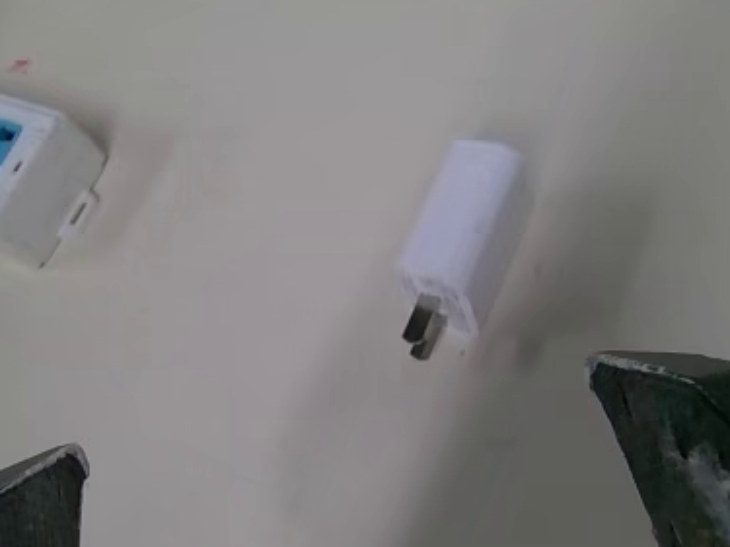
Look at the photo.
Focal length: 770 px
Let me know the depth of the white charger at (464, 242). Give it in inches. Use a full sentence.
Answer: From the viewpoint of this photo, the white charger at (464, 242) is 8.2 inches away.
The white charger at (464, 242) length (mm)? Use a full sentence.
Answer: At full length, the white charger at (464, 242) measures close to 65 millimeters.
